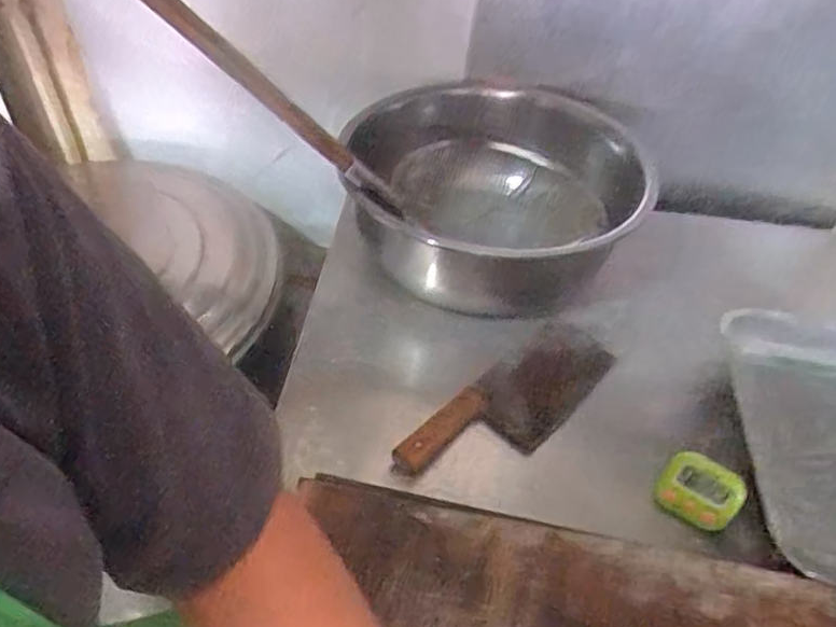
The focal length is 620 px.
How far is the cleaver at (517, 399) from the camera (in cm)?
65.4
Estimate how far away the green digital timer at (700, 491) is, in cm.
56.4
